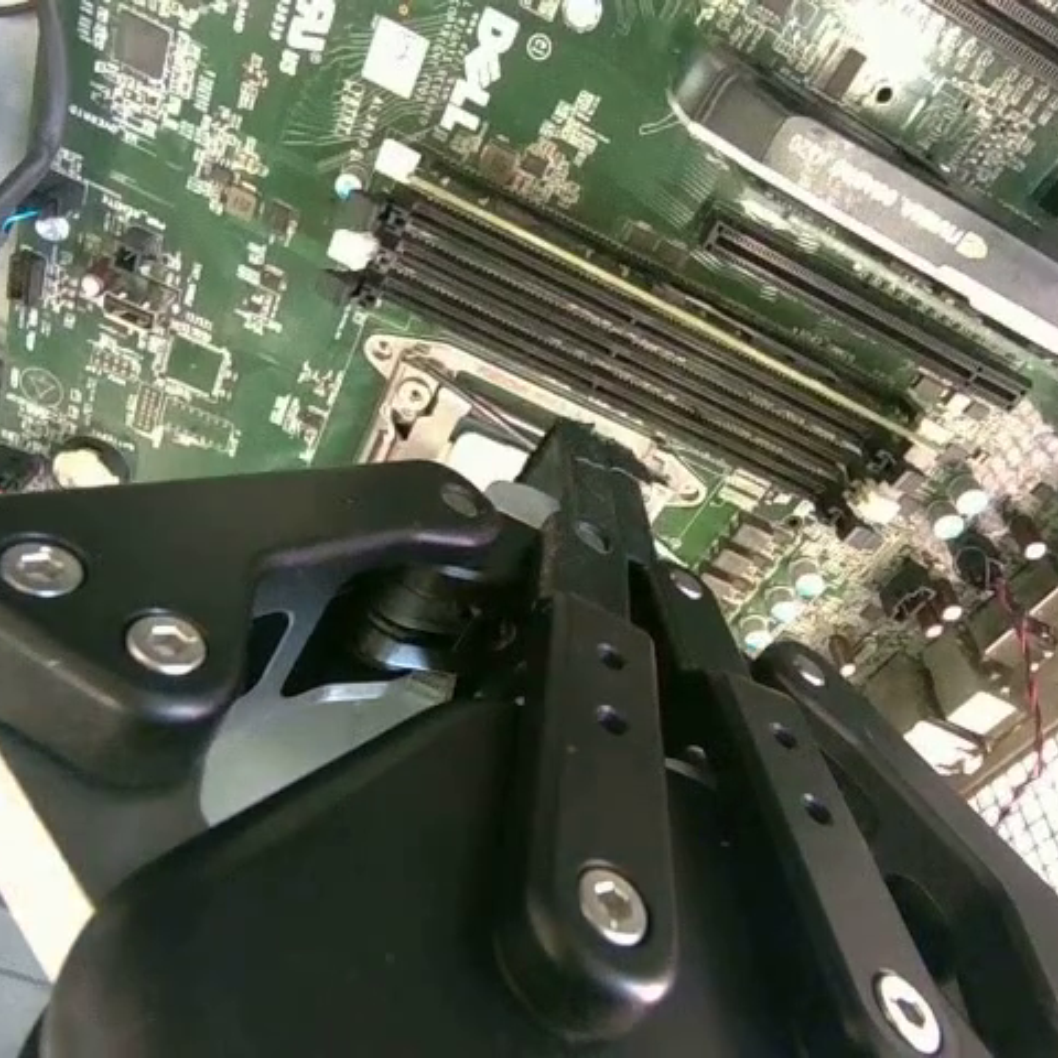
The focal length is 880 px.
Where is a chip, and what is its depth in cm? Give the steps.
Position in the image: (142, 42)
Edge pixels: (117, 40), (169, 50)
Size in the image = √((169 − 117)² + (50 − 40)²) = 53 px
Real size ≈ 1.2 cm
Depth = focal length × real size ÷ size in the image = 880 × 1.2 ÷ 53 = 19.9 cm
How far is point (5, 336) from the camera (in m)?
0.241
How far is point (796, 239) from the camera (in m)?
0.203
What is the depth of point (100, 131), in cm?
20.5
